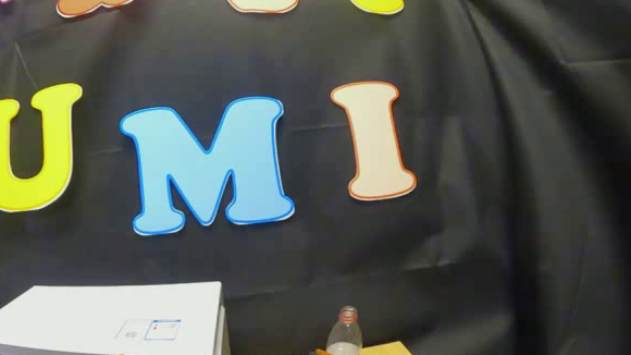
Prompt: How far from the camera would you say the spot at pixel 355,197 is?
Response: 30.8 inches.

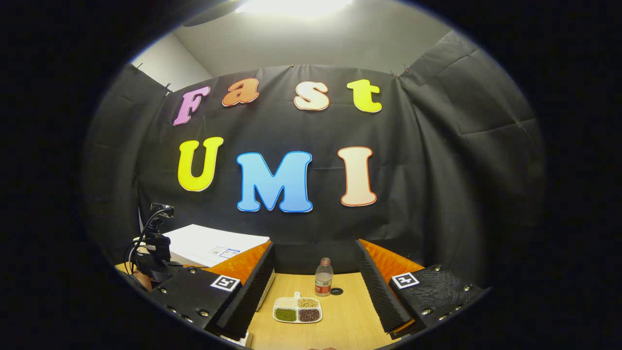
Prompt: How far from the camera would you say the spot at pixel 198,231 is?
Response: 19.5 inches.

